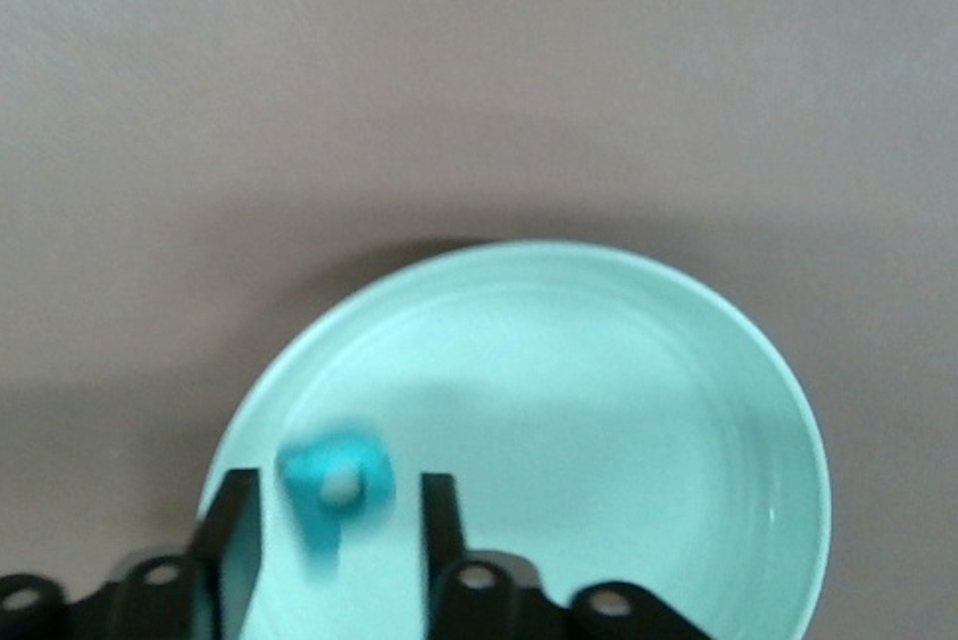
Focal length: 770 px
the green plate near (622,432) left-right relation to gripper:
right
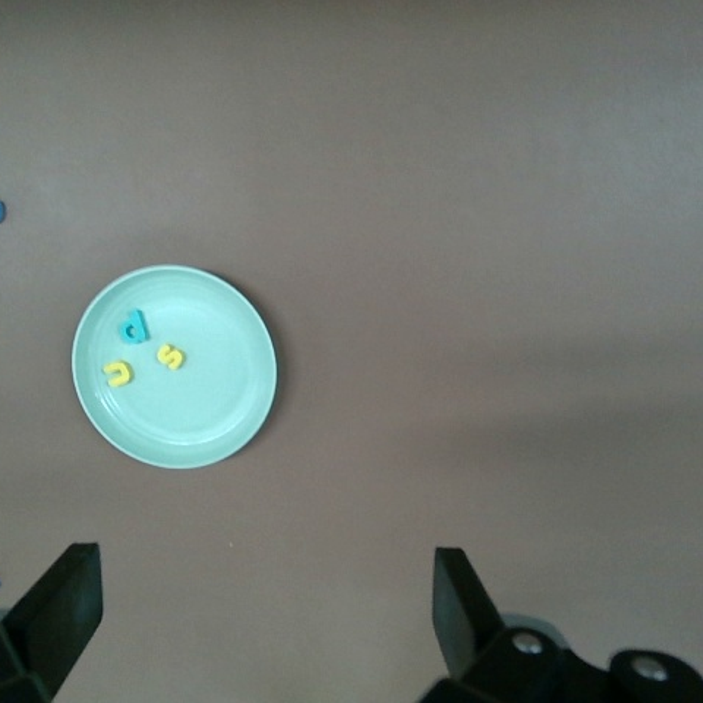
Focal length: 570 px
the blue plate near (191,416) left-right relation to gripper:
left
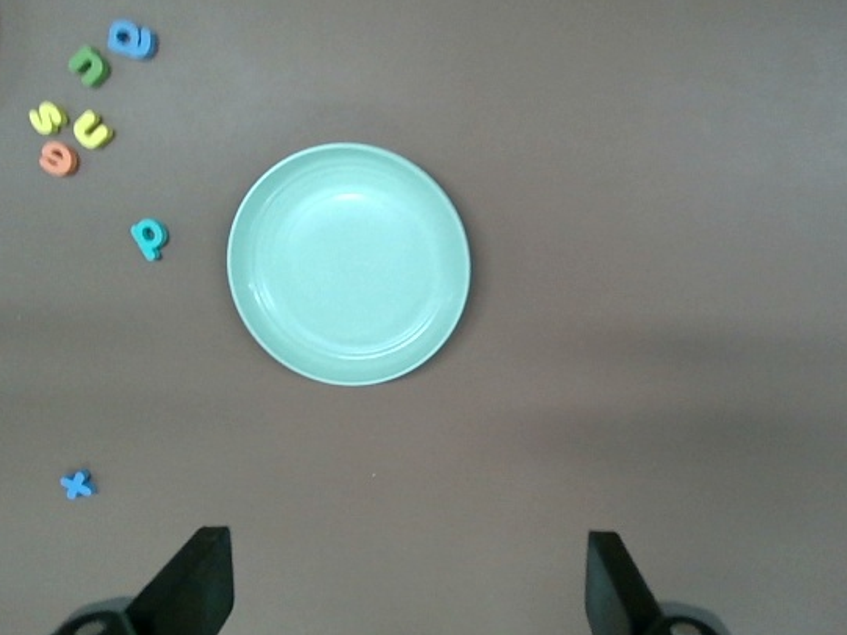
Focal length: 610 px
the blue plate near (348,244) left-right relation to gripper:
left
